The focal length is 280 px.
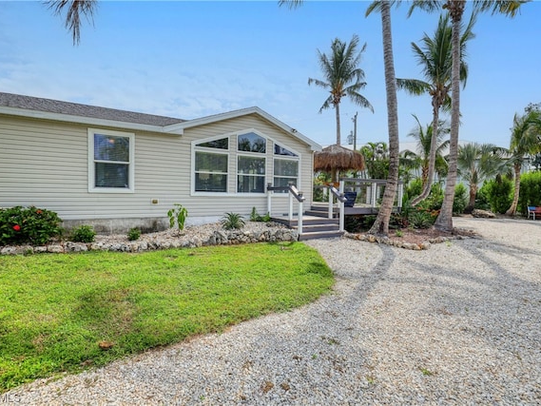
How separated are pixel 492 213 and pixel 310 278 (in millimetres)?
17547

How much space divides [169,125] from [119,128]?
1364 millimetres

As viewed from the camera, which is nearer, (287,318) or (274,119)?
(287,318)

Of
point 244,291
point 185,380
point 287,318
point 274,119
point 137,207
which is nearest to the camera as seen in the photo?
point 185,380

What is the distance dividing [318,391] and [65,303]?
3113 millimetres

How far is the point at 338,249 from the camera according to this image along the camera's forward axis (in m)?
7.23

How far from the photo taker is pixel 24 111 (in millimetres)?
6413

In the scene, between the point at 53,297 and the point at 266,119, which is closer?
the point at 53,297

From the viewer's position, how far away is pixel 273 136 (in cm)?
1033

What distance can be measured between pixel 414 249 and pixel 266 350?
20.4ft

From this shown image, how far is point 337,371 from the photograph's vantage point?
2.40 metres

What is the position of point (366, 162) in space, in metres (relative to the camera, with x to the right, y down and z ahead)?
(7.59, -3.25, 22.52)

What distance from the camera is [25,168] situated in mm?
6747

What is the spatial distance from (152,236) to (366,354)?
6589mm

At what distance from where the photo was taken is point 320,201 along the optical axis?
57.4 feet

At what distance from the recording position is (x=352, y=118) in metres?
27.2

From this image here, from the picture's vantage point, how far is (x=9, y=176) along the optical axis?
6.59m

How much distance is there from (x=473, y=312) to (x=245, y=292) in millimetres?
3041

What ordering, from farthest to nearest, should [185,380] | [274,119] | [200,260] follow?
[274,119]
[200,260]
[185,380]

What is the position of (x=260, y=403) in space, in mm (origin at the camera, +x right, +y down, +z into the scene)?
(-78, 1432, 1998)

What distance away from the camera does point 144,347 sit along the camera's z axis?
257 cm

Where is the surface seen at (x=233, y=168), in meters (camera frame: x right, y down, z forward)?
(-1.30, -1.18, 9.66)

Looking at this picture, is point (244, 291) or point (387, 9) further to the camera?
point (387, 9)
